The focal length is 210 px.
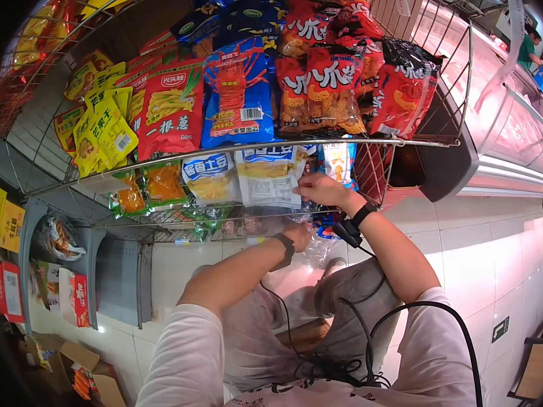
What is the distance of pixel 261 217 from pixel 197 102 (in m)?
0.449

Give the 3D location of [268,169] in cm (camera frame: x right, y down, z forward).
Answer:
(-0.8, -8.4, 50.6)

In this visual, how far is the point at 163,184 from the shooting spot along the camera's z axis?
58.2 centimetres

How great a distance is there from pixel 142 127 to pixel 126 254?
821mm

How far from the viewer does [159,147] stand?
347 mm

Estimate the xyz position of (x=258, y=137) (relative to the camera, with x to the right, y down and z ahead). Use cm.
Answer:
(-2.1, -10.6, 32.5)

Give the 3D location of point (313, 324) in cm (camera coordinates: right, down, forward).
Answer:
(17.0, 50.8, 76.0)

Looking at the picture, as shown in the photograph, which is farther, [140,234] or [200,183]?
[140,234]

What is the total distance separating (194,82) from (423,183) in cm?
65.4

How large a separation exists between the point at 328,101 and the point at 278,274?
82.8cm

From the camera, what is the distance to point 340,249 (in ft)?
3.037

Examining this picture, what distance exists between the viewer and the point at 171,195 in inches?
24.65

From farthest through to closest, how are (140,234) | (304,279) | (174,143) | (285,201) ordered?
(304,279) → (140,234) → (285,201) → (174,143)

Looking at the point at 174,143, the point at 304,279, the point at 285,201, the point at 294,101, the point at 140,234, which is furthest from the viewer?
the point at 304,279

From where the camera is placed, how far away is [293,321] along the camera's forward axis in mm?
844

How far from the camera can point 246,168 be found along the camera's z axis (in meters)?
0.522

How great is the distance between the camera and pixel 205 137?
1.098 feet

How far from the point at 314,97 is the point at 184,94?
27.2 cm

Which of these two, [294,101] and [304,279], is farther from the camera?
[304,279]

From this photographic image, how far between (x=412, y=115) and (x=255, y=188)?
401mm

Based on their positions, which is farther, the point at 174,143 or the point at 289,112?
the point at 174,143

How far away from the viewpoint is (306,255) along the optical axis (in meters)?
0.662

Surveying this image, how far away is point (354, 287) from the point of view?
1.295 feet
